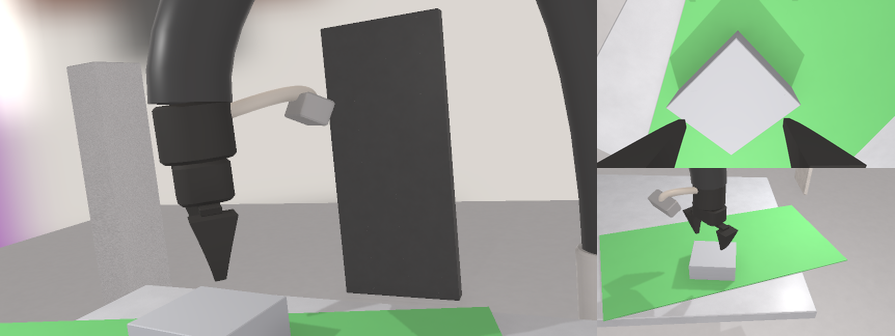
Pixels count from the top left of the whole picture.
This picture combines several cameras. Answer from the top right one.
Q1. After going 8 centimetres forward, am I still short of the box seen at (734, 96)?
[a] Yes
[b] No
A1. b

